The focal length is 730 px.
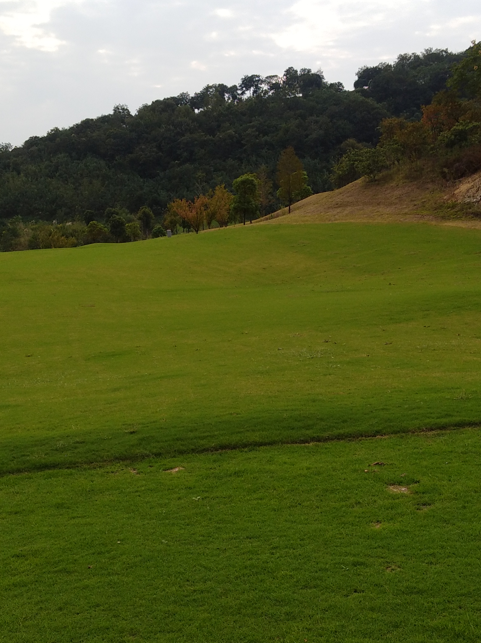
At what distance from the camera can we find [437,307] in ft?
86.4

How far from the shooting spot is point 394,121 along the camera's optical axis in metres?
72.1

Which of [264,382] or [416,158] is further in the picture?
[416,158]

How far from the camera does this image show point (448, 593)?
304 inches

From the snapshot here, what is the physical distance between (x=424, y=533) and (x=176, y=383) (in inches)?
386

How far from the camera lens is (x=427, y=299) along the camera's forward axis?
2756cm

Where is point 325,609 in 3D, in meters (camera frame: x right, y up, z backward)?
(0.93, -3.15, -7.64)

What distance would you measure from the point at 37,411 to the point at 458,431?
9083 millimetres

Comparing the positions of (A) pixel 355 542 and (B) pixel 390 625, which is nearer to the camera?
(B) pixel 390 625

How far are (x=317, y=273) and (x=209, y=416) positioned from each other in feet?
96.1

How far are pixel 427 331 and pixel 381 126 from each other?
55.5 m

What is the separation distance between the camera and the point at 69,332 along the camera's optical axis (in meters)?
26.9

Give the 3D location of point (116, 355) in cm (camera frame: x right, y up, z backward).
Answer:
(-388, -111, -2296)

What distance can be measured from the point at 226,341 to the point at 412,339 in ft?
19.4

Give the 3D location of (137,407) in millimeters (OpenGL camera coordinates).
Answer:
(-2248, -1913, -15881)

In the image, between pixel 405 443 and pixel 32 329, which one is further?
pixel 32 329

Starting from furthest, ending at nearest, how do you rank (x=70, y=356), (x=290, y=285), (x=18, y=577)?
(x=290, y=285), (x=70, y=356), (x=18, y=577)

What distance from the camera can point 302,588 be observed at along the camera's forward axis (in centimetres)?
808

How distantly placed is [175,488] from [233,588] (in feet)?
11.1

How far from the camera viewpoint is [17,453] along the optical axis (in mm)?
13257

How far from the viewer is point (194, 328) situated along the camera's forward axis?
26469mm

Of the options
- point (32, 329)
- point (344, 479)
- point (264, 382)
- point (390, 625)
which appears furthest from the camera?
point (32, 329)

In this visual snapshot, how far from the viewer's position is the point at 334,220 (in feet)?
196
